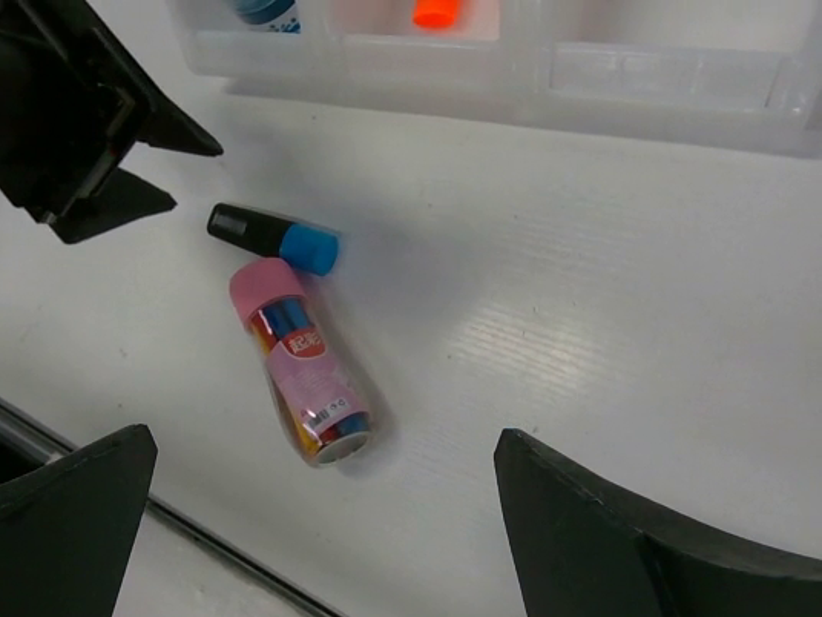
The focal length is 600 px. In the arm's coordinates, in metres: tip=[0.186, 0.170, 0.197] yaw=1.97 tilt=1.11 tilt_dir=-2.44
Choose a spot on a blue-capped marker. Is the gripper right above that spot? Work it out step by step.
Blue-capped marker: at (272, 237)
Where the gripper would land: (520, 451)
Offset right in the image: about -0.144 m
Offset up in the image: about 0.134 m
Image right, in the arm's axes = (cos(yaw), sin(yaw)) = (cos(1.97), sin(1.97)) = (-0.389, 0.921)
Image up, in the arm's axes = (-sin(yaw), cos(yaw)) = (-0.921, -0.389)
Move = offset right * image right + offset up * image up = -0.144 * (-0.389, 0.921) + 0.134 * (-0.921, -0.389) = (-0.067, -0.185) m
New position = tip + move = (0.186, 0.170) + (-0.067, -0.185) = (0.119, -0.015) m
Length of the move = sqrt((-0.067)^2 + (-0.185)^2) = 0.197 m
Lined up (within 0.02 m)? 0.197 >= 0.02, so no
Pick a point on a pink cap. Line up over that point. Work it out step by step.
Pink cap: at (267, 280)
Where the gripper would land: (520, 451)
Offset right in the image: about -0.133 m
Offset up in the image: about 0.099 m
Image right, in the arm's axes = (cos(yaw), sin(yaw)) = (cos(1.97), sin(1.97)) = (-0.389, 0.921)
Image up, in the arm's axes = (-sin(yaw), cos(yaw)) = (-0.921, -0.389)
Move = offset right * image right + offset up * image up = -0.133 * (-0.389, 0.921) + 0.099 * (-0.921, -0.389) = (-0.039, -0.161) m
New position = tip + move = (0.186, 0.170) + (-0.039, -0.161) = (0.147, 0.009) m
Length of the move = sqrt((-0.039)^2 + (-0.161)^2) = 0.166 m
Already lined up (within 0.02 m)? 0.166 >= 0.02, so no
